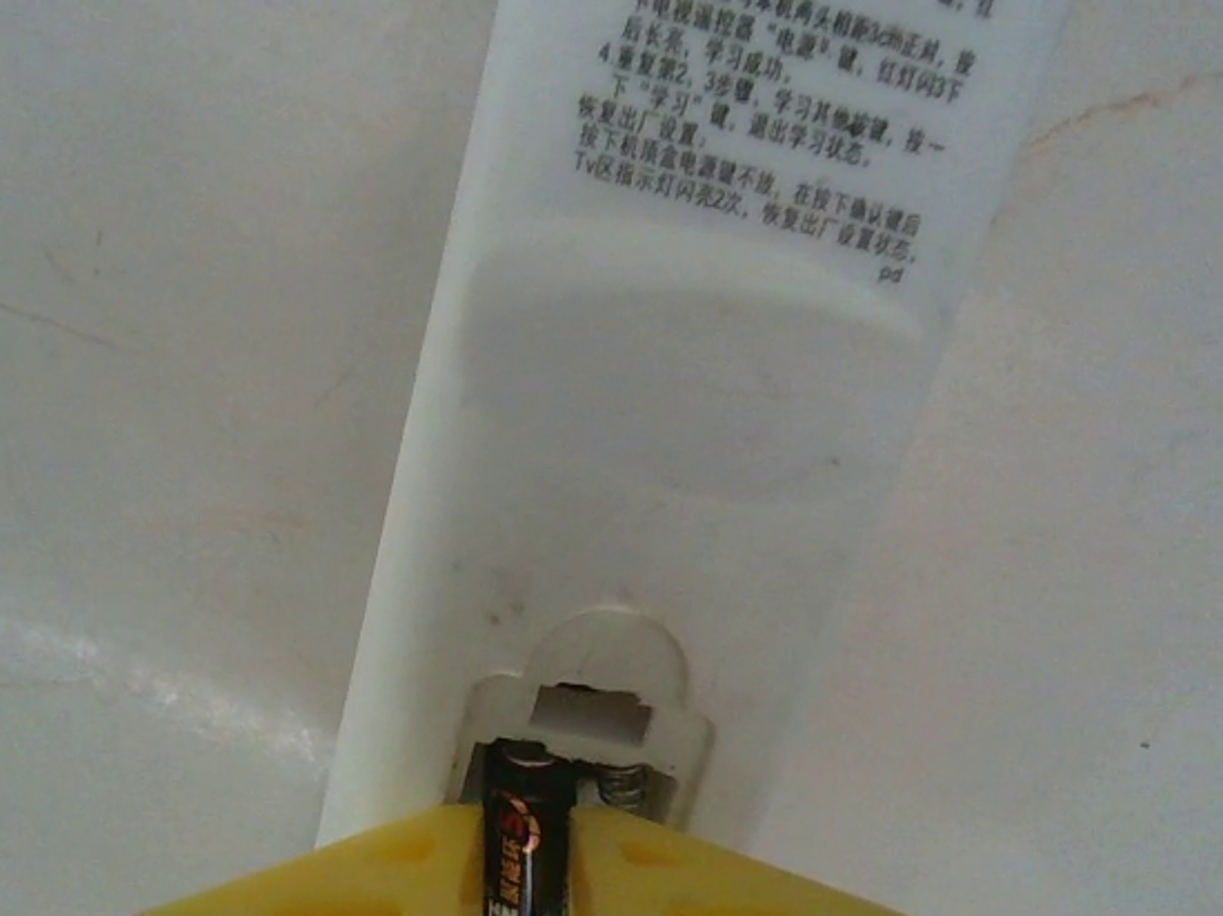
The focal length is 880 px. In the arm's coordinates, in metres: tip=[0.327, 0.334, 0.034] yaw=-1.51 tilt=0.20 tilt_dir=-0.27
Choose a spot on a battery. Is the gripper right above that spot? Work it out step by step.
Battery: pixel (530, 788)
Where the gripper would land: (526, 845)
Offset right in the picture ≈ 0.001 m
Offset up in the picture ≈ 0.010 m
Picture right, in the arm's axes = (cos(yaw), sin(yaw)) = (cos(-1.51), sin(-1.51)) = (0.061, -0.998)
Picture up, in the arm's axes = (-sin(yaw), cos(yaw)) = (0.998, 0.061)
Move = offset right × picture right + offset up × picture up = 0.001 × (0.061, -0.998) + 0.010 × (0.998, 0.061) = (0.010, 0.000) m
Target = tip + move = (0.327, 0.334) + (0.010, 0.000) = (0.337, 0.334) m
Distance to move = √(0.010² + 0.000²) = 0.010 m
Lined up (within 0.02 m)? 0.010 < 0.02, so yes
